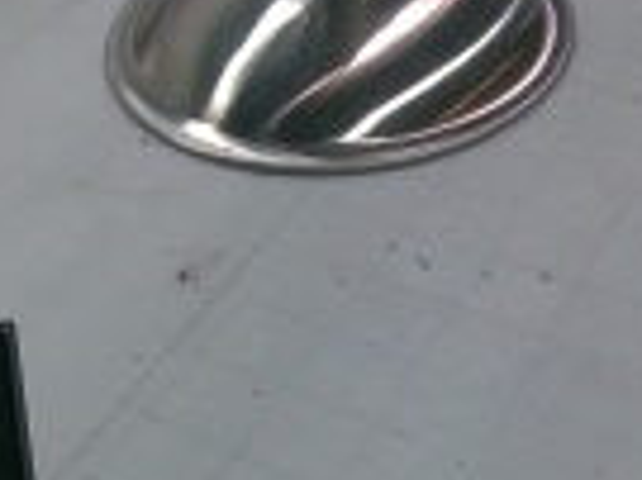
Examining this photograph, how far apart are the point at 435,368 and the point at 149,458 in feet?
0.215

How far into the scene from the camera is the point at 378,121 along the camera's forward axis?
29.4 centimetres

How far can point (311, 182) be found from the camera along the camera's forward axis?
0.932 feet

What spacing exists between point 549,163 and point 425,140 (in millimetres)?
35

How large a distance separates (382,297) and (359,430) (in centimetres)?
4.0

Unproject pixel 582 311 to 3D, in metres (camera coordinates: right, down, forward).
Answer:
(0.063, 0.017, 0.240)

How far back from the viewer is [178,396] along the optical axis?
0.767 feet

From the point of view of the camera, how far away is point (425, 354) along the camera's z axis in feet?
0.773

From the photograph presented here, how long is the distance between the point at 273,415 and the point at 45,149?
12.3 centimetres

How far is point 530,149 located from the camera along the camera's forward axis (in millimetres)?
287

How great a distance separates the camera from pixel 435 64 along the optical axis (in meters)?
0.311

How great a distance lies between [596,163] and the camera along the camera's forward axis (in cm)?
28.0

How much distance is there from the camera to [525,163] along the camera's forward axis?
0.282 meters

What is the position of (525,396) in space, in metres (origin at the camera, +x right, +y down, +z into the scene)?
(0.046, 0.035, 0.223)

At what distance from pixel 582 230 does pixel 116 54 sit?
6.25 inches

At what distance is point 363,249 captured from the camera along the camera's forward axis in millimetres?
263

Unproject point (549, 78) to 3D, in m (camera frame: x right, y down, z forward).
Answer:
(0.068, -0.048, 0.305)
